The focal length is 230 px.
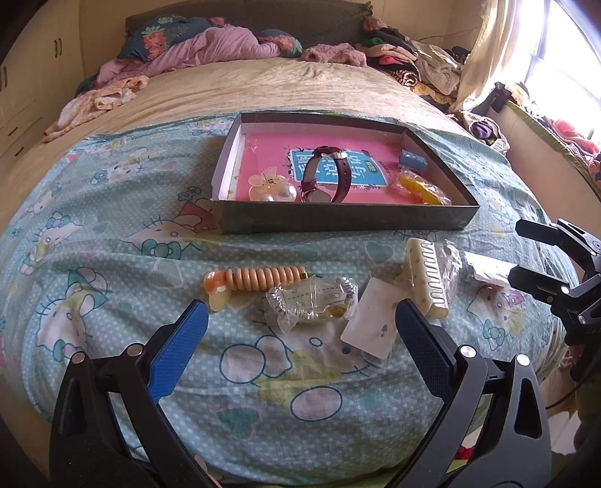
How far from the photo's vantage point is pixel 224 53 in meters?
0.981

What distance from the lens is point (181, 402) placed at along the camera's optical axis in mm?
116

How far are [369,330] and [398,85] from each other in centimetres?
119.2

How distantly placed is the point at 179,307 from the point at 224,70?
42.75 inches

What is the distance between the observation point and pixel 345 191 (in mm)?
197

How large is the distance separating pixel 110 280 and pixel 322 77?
941 mm

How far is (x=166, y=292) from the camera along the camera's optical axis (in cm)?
16.2

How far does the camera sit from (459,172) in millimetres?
337

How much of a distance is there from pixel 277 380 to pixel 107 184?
32.4 centimetres

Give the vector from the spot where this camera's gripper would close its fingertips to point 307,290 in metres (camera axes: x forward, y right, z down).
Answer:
(0.038, 0.005, 0.003)

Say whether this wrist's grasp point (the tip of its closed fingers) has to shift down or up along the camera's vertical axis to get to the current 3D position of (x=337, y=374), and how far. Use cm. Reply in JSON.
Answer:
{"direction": "down", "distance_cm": 6.3}

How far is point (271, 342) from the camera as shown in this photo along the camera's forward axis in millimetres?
155

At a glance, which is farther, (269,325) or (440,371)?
(269,325)

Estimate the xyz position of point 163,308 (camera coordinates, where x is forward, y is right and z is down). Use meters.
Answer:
(0.154, -0.108, 0.055)

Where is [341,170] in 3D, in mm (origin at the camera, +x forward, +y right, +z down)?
(184, 34, -57)

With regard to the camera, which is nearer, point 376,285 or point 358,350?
point 358,350

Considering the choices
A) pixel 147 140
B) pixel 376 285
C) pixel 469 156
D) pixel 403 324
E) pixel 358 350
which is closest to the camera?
pixel 403 324

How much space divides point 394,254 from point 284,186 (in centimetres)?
12.6

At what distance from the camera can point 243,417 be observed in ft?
0.390

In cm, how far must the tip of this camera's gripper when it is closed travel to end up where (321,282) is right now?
4.5

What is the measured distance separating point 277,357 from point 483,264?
244 mm

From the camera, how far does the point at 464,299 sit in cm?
19.1

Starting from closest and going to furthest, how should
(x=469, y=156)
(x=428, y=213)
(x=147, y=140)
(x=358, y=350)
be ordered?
(x=358, y=350)
(x=428, y=213)
(x=147, y=140)
(x=469, y=156)

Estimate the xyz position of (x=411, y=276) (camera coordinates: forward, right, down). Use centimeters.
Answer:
(18.0, 9.5, 3.1)

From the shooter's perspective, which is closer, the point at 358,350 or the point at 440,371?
the point at 440,371

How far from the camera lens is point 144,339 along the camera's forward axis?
5.34 inches

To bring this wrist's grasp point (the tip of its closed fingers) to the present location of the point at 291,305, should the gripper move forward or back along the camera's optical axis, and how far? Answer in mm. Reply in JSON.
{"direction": "forward", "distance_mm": 30}
